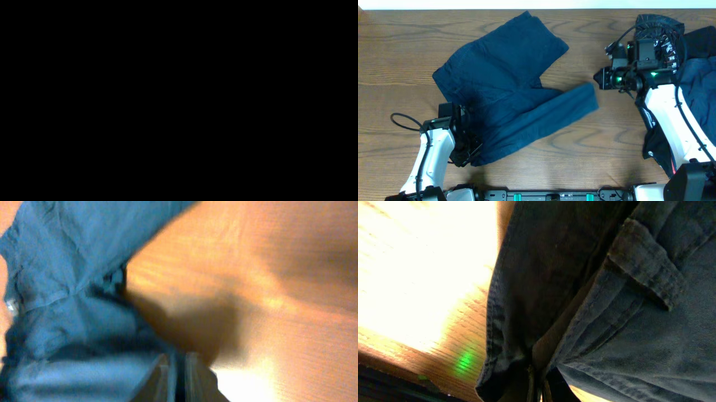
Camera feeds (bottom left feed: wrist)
fingertip-to-blurred navy cloth near (73, 313) distance (mm): 292
